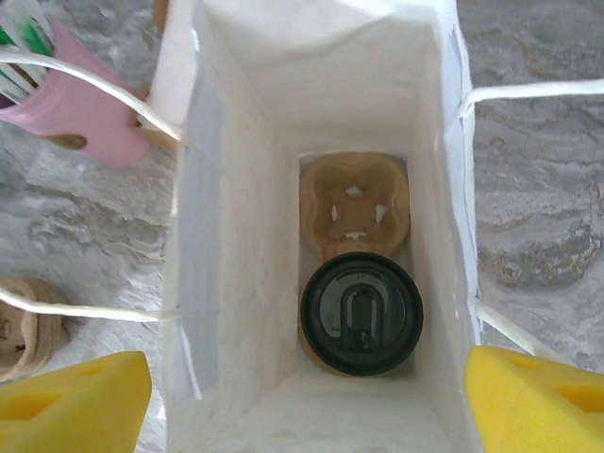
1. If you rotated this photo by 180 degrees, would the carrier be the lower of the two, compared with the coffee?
yes
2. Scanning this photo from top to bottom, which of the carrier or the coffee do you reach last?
the coffee
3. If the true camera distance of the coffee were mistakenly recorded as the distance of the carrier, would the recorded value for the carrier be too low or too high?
too low
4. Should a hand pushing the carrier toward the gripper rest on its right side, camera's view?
yes
